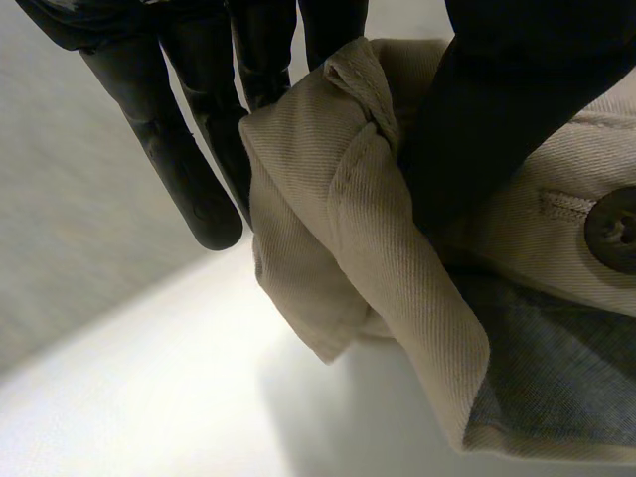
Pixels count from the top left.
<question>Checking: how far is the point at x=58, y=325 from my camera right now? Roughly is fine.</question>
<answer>0.63 metres</answer>
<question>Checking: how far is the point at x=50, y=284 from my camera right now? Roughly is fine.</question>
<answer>0.61 metres</answer>
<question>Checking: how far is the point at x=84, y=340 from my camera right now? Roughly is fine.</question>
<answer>0.58 metres</answer>
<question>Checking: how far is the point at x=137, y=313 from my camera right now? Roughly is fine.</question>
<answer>0.58 metres</answer>
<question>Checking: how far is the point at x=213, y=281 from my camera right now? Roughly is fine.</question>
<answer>0.57 metres</answer>
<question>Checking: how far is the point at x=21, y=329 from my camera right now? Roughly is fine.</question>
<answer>0.61 metres</answer>
